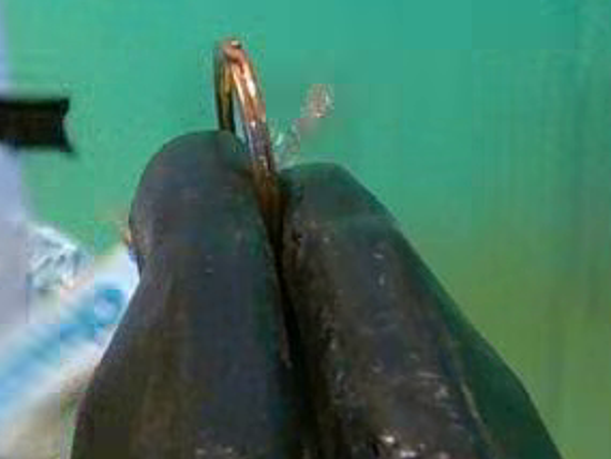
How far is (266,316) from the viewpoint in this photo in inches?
2.61

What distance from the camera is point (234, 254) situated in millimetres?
71

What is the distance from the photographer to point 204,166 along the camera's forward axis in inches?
3.37

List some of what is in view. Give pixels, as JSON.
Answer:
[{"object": "metal key ring", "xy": [241, 93]}]

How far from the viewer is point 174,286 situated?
0.220ft

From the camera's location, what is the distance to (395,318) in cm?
6.7

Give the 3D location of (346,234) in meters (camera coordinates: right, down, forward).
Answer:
(0.003, 0.000, 0.076)

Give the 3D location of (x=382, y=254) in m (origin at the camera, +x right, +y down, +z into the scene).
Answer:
(0.006, 0.002, 0.073)

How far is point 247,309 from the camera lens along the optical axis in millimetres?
65

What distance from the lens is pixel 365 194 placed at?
8.6cm

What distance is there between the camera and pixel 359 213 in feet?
0.261
